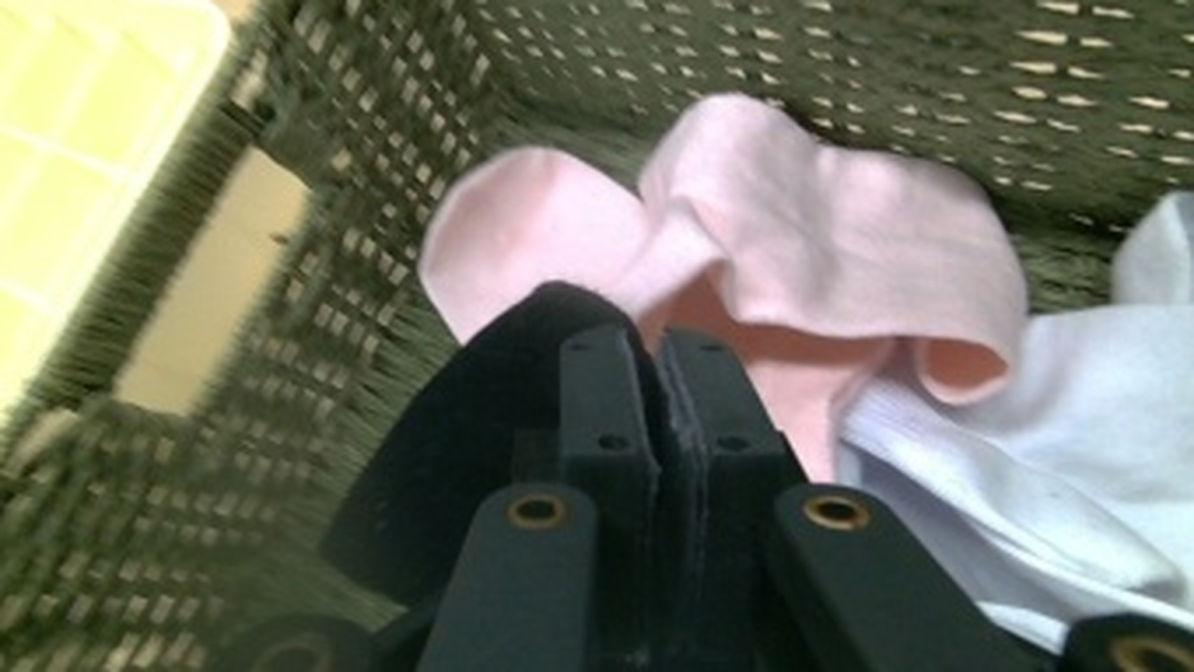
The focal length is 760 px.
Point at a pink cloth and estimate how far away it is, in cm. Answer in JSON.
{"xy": [807, 246], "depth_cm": 21.0}
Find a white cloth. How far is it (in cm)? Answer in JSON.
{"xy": [1122, 474], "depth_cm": 17.9}
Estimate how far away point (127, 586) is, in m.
0.225
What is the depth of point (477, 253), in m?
0.266
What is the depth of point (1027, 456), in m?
0.185
